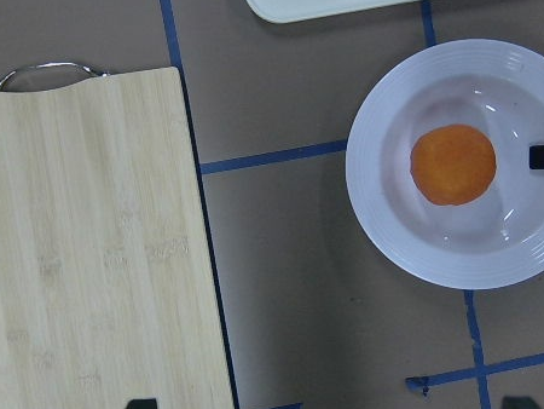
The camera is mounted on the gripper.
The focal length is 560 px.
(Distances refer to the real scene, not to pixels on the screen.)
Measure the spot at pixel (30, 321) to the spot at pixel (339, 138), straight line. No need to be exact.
33 cm.

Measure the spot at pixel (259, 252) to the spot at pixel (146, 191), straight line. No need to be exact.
12 cm.

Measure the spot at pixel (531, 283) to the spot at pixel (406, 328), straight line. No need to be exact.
13 cm.

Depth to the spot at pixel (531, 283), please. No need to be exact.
55 cm.

